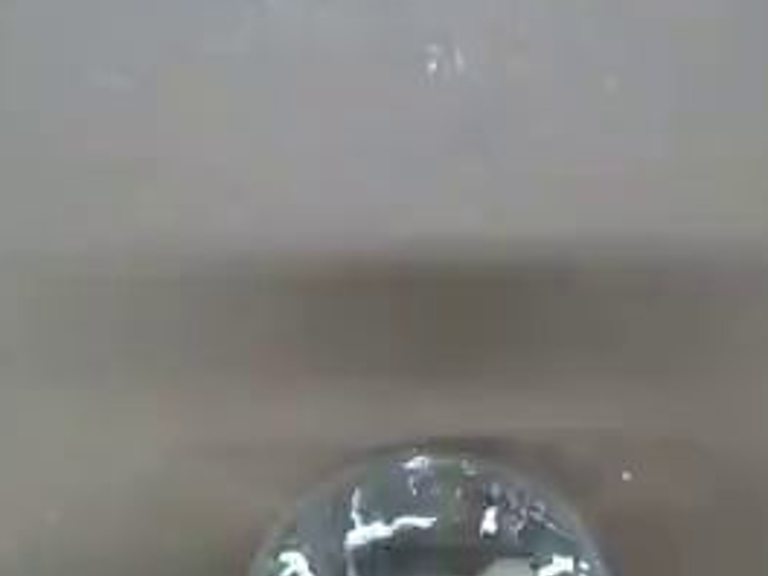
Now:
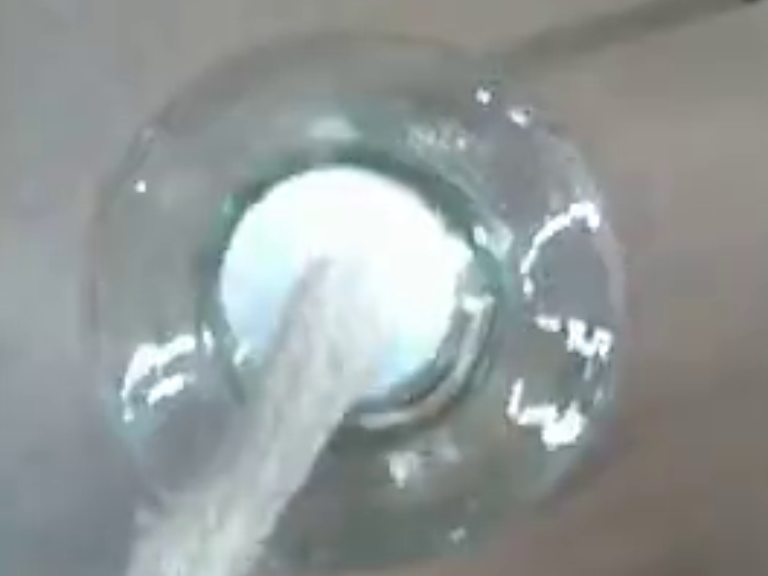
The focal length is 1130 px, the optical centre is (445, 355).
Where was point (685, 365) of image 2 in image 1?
out of view
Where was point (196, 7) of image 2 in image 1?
out of view
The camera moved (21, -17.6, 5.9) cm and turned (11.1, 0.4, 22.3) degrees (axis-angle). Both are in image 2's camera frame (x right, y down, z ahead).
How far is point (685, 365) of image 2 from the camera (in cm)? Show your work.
In image 1: out of view, so can't triangulate
Depth by eye ≈ 20.8 cm
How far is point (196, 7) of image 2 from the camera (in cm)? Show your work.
In image 1: out of view, so can't triangulate
Depth by eye ≈ 20.4 cm
